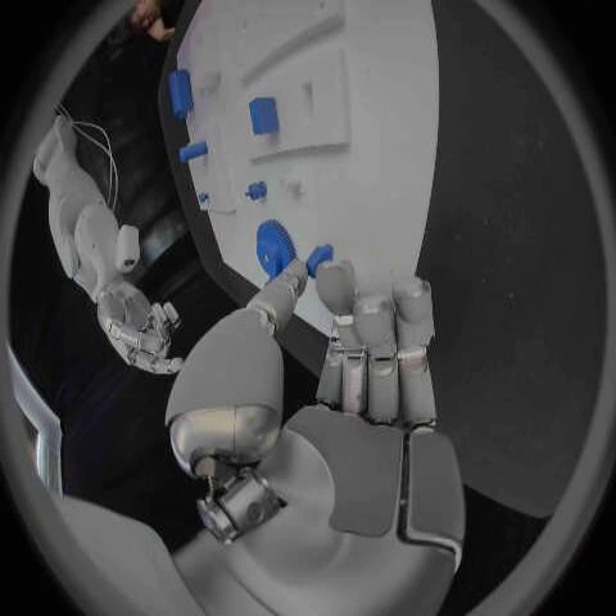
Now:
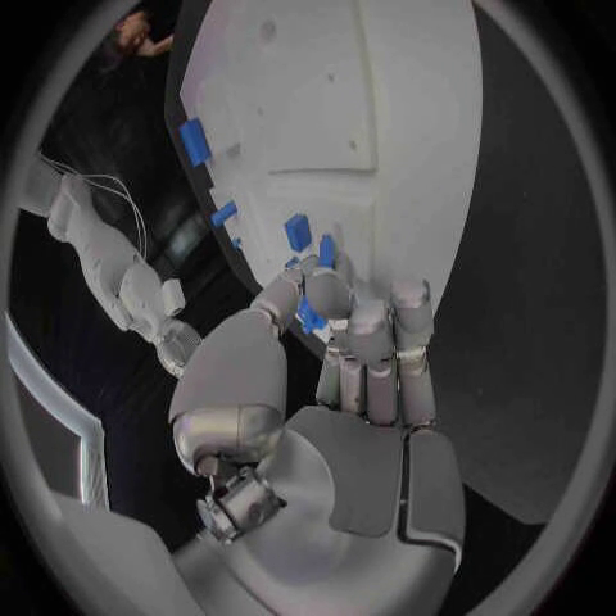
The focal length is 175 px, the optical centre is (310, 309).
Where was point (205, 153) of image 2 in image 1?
[188, 103]
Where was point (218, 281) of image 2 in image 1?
[191, 288]
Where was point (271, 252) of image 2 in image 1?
[236, 196]
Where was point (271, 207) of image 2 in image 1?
[240, 125]
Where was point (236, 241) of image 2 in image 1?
[203, 197]
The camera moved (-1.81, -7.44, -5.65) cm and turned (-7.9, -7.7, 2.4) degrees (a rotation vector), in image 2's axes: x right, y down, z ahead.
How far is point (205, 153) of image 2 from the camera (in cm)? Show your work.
Match in image 1: (188, 103)
Lens distortion: too large to triangulate
Estimated depth ≈ 20.0 cm
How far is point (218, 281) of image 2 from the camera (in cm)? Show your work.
Match in image 1: (191, 288)
Lens distortion: too large to triangulate
Estimated depth ≈ 126.9 cm
